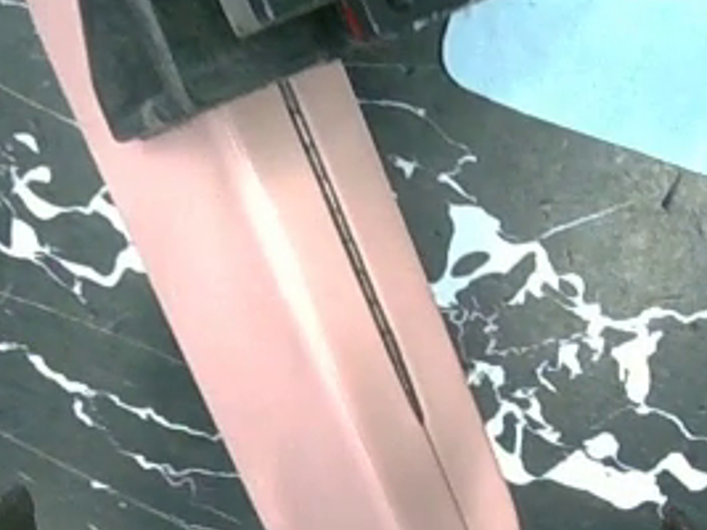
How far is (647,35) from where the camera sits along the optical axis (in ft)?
0.833

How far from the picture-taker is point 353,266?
194mm

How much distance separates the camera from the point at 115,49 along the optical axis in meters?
0.149

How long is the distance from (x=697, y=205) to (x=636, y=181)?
16mm

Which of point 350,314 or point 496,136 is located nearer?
point 350,314

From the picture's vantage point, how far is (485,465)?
207mm

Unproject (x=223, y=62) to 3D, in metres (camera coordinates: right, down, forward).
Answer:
(-0.016, -0.024, 0.129)

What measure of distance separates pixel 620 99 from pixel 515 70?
2.7 cm

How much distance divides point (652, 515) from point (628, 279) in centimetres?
6.4

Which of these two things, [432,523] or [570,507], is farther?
[570,507]

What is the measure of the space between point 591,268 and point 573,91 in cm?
4.3

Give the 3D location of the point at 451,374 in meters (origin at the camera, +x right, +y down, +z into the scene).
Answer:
(0.019, 0.022, 0.204)

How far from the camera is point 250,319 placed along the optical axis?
198 millimetres

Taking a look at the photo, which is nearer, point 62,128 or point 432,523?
point 432,523

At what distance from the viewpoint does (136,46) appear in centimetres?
14.2

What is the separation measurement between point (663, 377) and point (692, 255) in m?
0.032

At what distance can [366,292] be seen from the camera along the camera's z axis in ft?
0.638

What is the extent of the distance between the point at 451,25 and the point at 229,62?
0.429 feet

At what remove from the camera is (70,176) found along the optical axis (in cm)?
25.9

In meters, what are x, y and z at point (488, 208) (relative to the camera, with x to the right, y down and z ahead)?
(0.033, -0.013, 0.260)

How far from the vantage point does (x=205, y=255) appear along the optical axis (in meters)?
0.201
